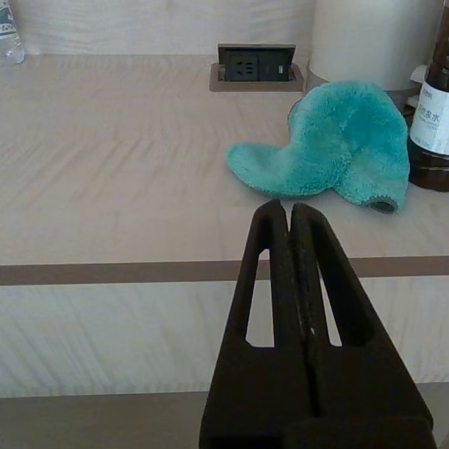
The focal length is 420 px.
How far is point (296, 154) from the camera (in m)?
0.365
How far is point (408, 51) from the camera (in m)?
0.429
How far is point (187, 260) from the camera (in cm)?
31.5
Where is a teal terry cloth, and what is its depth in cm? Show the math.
Pixel: (345, 155)
Endpoints: (313, 194), (329, 83)
Size in the image = √((329 - 313)² + (194 - 83)²) = 112 px
True size ≈ 10.2 cm
Depth = focal length · true size / size in the image = 420 · 10.2 / 112 = 38.2 cm
